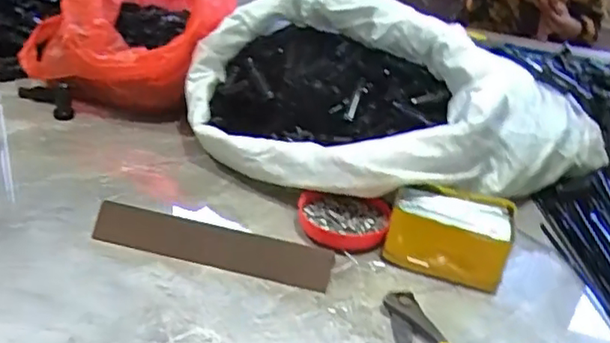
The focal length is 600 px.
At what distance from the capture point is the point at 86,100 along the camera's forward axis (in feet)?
2.53

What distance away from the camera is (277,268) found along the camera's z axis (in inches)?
20.69

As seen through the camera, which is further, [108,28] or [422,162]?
[108,28]

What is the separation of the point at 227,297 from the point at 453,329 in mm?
188

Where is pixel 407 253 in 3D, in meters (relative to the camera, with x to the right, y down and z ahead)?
(0.094, 0.075, 0.552)

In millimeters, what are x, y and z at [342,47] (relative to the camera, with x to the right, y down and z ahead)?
(49, -162, 786)

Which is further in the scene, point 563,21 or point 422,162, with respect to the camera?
point 563,21

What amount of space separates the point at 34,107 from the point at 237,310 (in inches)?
19.14

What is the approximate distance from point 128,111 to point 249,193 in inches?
8.63

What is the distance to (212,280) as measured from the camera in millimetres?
505

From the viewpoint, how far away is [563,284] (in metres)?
0.57

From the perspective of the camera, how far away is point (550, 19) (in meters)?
1.43

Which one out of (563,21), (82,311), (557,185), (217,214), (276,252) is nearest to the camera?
(82,311)

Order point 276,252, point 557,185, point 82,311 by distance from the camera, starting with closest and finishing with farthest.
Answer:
point 82,311
point 276,252
point 557,185

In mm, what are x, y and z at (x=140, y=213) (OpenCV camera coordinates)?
(-149, 38, 546)

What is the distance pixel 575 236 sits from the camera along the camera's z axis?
637 mm

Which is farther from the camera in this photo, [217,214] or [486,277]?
[217,214]

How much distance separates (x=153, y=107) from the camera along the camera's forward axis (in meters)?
0.76

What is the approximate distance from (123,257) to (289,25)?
16.48 inches

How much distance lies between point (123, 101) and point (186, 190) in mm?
176

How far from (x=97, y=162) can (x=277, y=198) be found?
217 millimetres

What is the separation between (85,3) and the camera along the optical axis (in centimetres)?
78.4

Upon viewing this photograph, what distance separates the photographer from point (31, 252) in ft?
1.70
